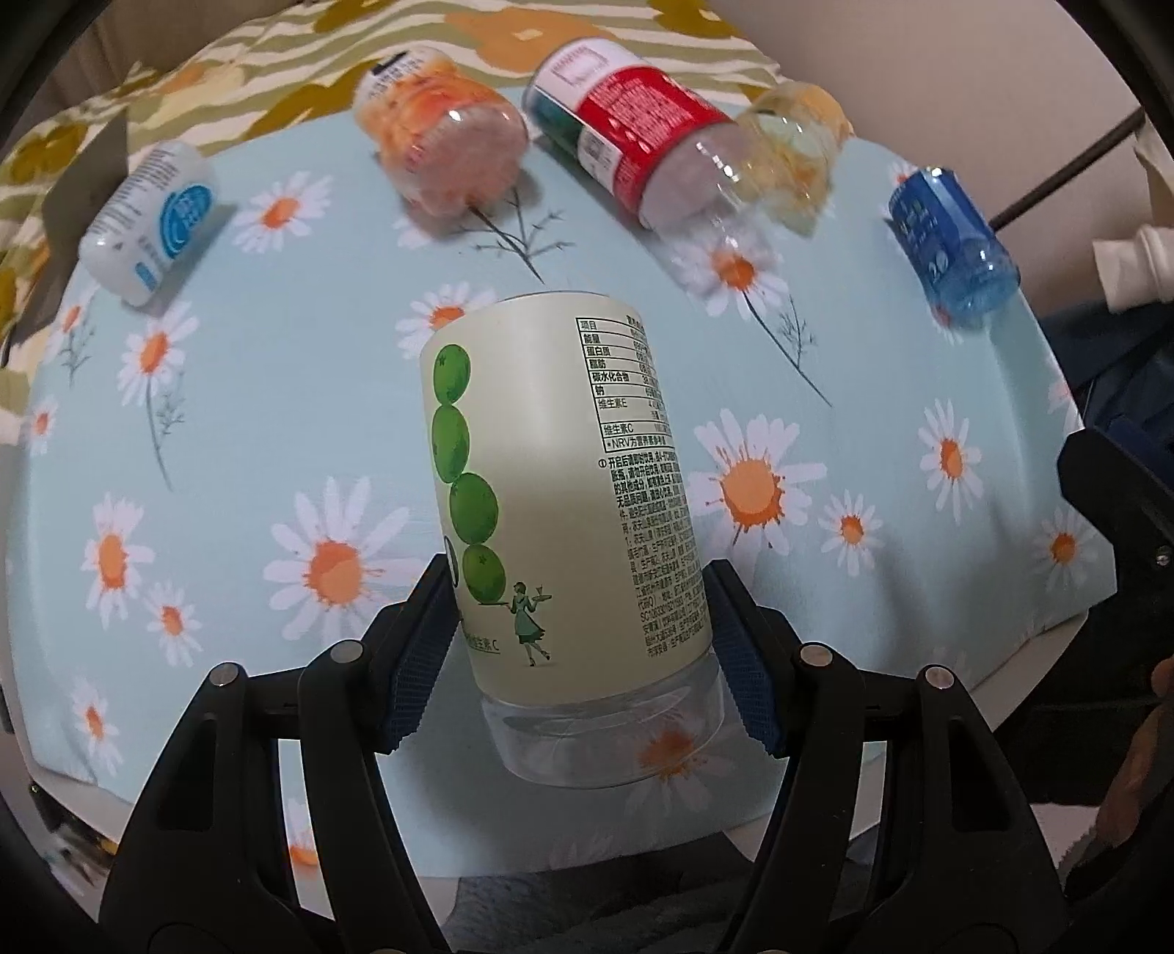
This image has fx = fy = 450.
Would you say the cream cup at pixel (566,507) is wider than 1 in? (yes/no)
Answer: yes
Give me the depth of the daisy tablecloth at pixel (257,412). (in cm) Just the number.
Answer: 14.6
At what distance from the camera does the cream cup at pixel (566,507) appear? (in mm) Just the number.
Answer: 84
